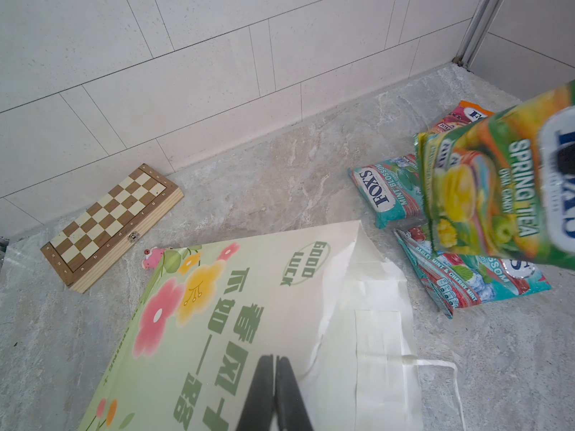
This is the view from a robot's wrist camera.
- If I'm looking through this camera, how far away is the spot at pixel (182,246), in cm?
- About 42.0 cm
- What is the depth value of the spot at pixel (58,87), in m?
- About 0.367 m
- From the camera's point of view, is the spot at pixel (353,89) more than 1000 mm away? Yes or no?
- No
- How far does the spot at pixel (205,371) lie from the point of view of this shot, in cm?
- About 11.4 cm
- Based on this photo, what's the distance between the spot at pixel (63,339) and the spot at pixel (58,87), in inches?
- About 14.7 in
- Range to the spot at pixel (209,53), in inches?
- About 17.2 in
